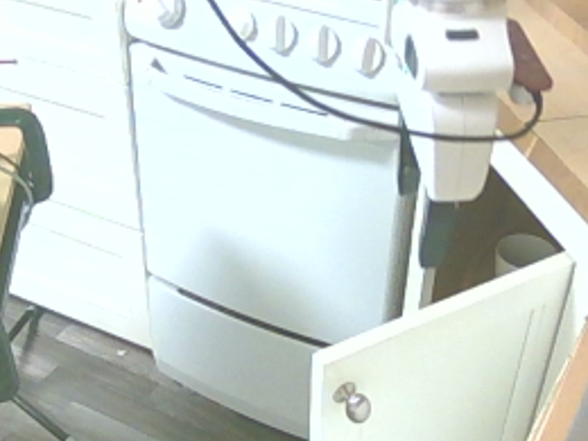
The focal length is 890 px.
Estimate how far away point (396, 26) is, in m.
0.607
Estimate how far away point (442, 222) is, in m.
0.690
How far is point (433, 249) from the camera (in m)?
0.715
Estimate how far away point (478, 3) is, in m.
0.586
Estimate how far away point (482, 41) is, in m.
0.585
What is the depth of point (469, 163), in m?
0.601
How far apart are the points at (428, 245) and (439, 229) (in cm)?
2.0
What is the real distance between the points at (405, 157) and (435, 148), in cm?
17.0
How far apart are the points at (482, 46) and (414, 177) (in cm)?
20.6
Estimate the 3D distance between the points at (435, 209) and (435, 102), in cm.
11.2
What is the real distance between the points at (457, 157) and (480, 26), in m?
0.088
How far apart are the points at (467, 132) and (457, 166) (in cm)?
2.5
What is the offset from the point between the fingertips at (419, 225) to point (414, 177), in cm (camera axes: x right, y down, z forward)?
-0.2, -4.2, 1.6
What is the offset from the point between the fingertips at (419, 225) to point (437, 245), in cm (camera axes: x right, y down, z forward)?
0.9, 1.9, -5.0
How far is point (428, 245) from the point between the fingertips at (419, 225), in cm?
5.4
